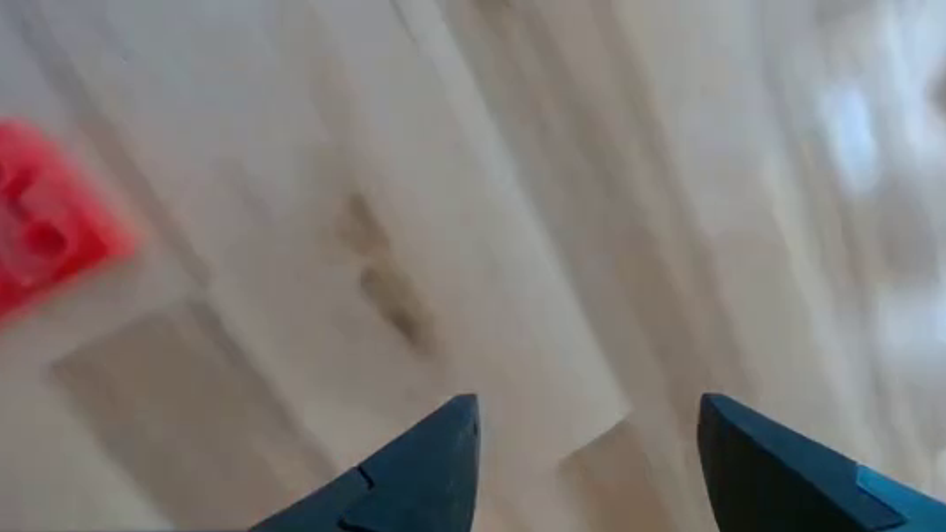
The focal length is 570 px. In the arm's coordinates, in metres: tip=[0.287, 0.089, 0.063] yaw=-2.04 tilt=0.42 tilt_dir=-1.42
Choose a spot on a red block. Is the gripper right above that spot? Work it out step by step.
Red block: at (45, 235)
Where the gripper would land: (493, 351)
Offset right in the image ~ -0.103 m
Offset up in the image ~ 0.034 m
Image right, in the arm's axes = (cos(yaw), sin(yaw)) = (cos(-2.04), sin(-2.04)) = (-0.452, -0.892)
Image up, in the arm's axes = (-sin(yaw), cos(yaw)) = (0.892, -0.452)
Move = offset right * image right + offset up * image up = -0.103 * (-0.452, -0.892) + 0.034 * (0.892, -0.452) = (0.077, 0.077) m
New position = tip + move = (0.287, 0.089) + (0.077, 0.077) = (0.364, 0.166) m
Length of the move = sqrt(0.077**2 + 0.077**2) = 0.109 m
Lined up (within 0.02 m)? 0.109 >= 0.02, so no
